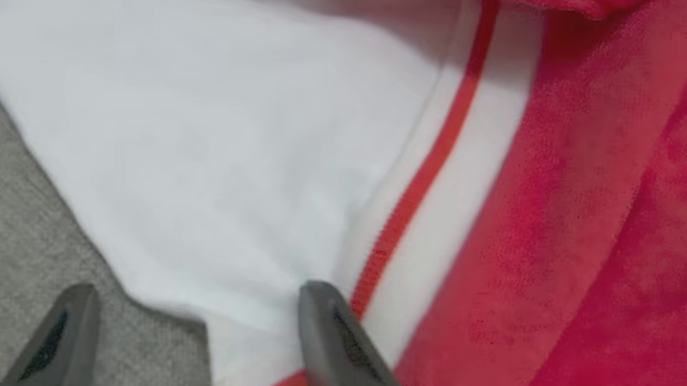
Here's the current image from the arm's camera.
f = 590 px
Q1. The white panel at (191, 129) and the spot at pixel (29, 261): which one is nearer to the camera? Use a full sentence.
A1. Of the white panel at (191, 129) and the spot at pixel (29, 261), nearest the camera position is the spot at pixel (29, 261).

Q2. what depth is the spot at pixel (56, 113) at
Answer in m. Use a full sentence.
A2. Seen from the camera, the spot at pixel (56, 113) lies at a depth of 0.104 meters.

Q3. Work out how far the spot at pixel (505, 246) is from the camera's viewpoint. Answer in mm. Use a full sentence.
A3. The distance between the lens and the spot at pixel (505, 246) is 106 millimeters.

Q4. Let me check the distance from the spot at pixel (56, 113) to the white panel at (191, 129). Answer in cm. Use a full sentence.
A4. The actual distance between the spot at pixel (56, 113) and the white panel at (191, 129) is close to 2.6 centimeters.

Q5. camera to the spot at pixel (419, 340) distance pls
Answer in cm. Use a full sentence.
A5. The camera sees the spot at pixel (419, 340) at a depth of 9.6 centimeters.

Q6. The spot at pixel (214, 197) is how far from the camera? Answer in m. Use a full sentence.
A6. The camera sees the spot at pixel (214, 197) at a depth of 0.104 meters.

